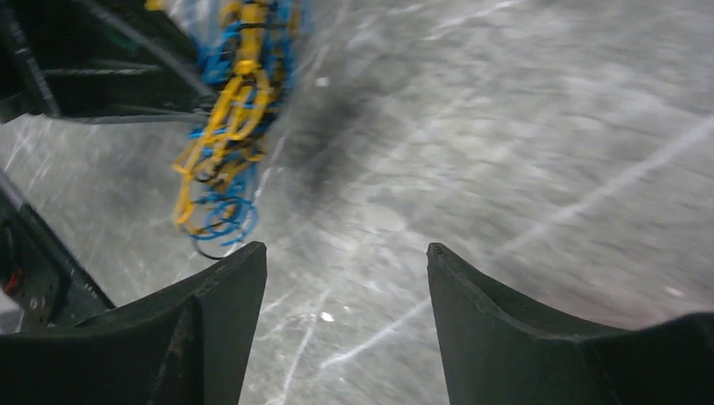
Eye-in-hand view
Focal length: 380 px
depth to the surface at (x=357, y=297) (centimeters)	22.4
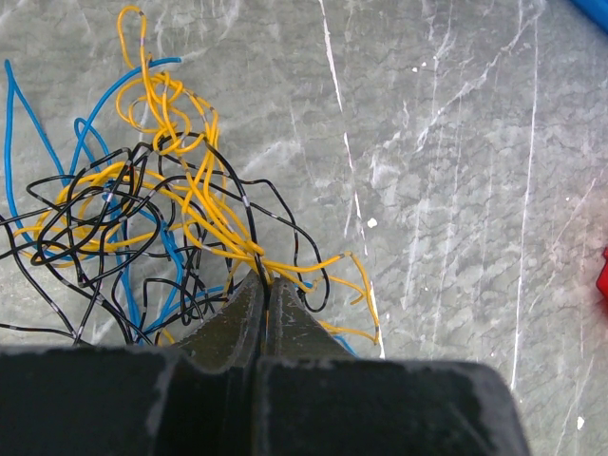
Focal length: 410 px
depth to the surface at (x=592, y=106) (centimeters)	38.8
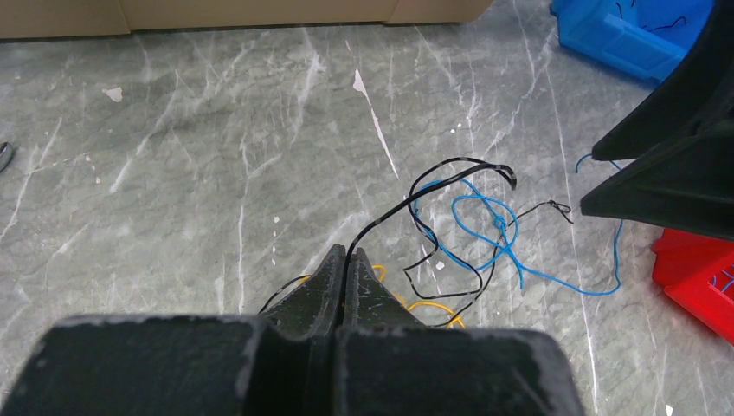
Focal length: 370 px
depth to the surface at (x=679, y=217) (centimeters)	20.8
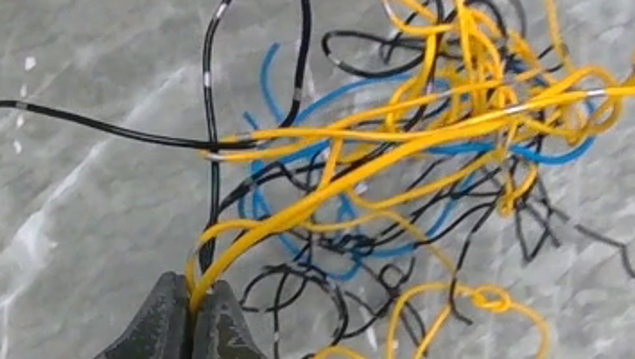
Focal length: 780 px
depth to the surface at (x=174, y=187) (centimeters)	27.2
